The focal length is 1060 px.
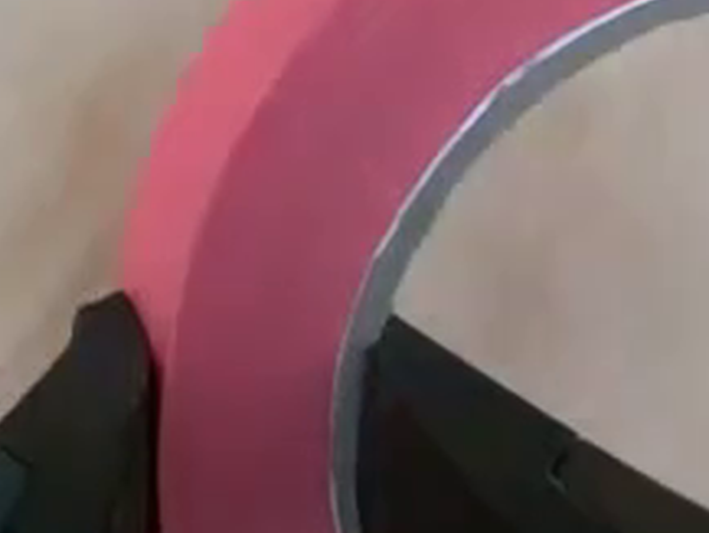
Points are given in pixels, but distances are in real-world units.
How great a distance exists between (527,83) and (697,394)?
0.447 ft

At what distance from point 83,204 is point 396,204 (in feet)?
0.33

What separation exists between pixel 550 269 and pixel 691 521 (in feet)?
0.46

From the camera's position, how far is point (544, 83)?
0.325 ft

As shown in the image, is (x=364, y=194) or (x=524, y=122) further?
(x=524, y=122)

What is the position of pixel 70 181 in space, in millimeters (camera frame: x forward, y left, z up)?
(181, 50, 15)

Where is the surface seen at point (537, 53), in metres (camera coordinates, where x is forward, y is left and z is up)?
(0.098, -0.016, 0.019)

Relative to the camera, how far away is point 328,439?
0.324 feet

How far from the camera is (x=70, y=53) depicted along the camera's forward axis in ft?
0.58

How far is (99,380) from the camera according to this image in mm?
86

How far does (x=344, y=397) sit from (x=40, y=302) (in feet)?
0.33

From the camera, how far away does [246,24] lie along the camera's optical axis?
105 millimetres

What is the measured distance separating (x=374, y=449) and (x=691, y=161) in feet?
0.45

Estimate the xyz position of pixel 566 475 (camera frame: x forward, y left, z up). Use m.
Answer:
(0.074, -0.013, -0.014)

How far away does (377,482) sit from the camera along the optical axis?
0.09 m

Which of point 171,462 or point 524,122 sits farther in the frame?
point 524,122

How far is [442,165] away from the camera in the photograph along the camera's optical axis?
0.10 m

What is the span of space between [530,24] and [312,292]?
0.101 ft

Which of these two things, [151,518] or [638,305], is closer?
[151,518]

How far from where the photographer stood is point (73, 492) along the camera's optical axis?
67 millimetres

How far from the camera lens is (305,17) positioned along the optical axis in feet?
0.30
